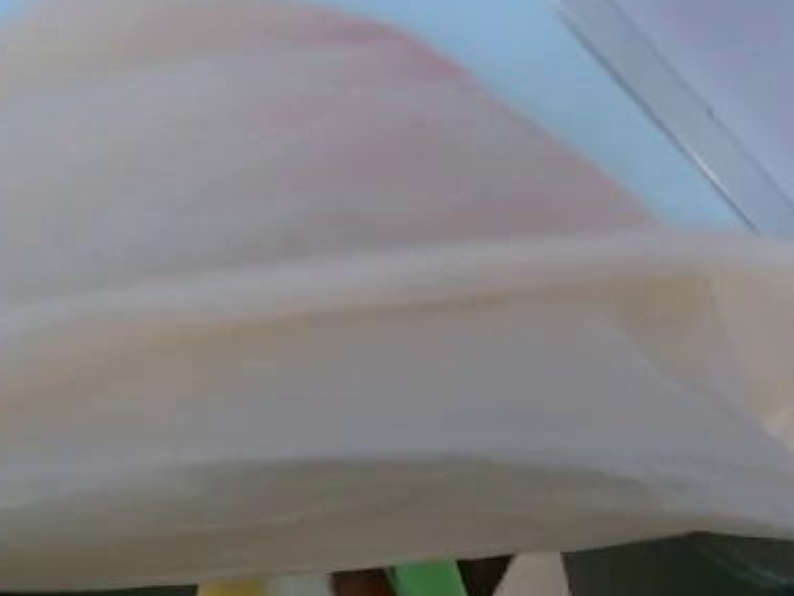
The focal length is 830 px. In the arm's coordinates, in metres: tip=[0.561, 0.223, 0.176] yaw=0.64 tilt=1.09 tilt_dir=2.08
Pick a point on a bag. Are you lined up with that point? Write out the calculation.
Bag: pixel (132, 218)
Where the gripper would land, going straight down: (269, 434)
Gap right in the picture ≈ -0.049 m
Gap up in the picture ≈ 0.064 m
Picture right, in the arm's axes = (cos(yaw), sin(yaw)) = (cos(0.64), sin(0.64)) = (0.802, 0.597)
Picture up, in the arm's axes = (-sin(yaw), cos(yaw)) = (-0.597, 0.802)
Move = gap right × picture right + gap up × picture up = -0.049 × (0.802, 0.597) + 0.064 × (-0.597, 0.802) = (-0.078, 0.022) m
Target = tip + move = (0.561, 0.223) + (-0.078, 0.022) = (0.483, 0.245) m
Distance to move = √((-0.078)² + 0.022²) = 0.081 m
Lined up (within 0.02 m)? 0.081 ≥ 0.02, so no
